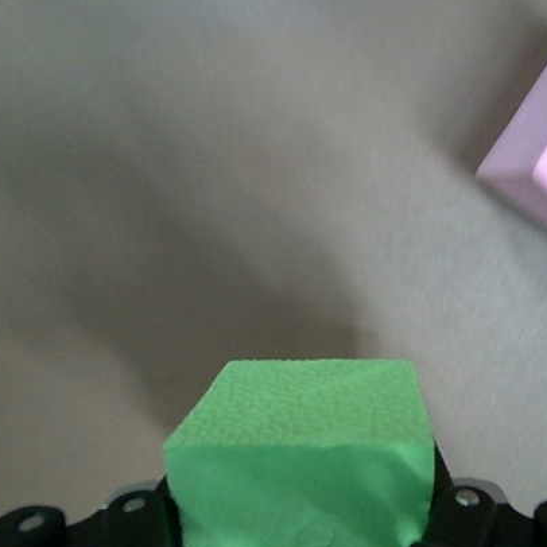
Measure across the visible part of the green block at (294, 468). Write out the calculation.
Physical size ≈ 5.7 cm
Edges: (166, 468), (433, 468)
Size in pixels = 433 - 166 = 267 px
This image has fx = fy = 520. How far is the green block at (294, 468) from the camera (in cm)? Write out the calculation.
Distance from the camera = focal length * physical size / size in pixels = 520 * 5.7 / 267 = 11.1 cm
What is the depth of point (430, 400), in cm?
20.8
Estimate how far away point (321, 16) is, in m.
0.191
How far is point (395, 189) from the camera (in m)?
0.199
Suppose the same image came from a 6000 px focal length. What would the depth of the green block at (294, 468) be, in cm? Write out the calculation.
Distance from the camera = focal length * physical size / size in pixels = 6000 * 5.7 / 267 = 128.1 cm
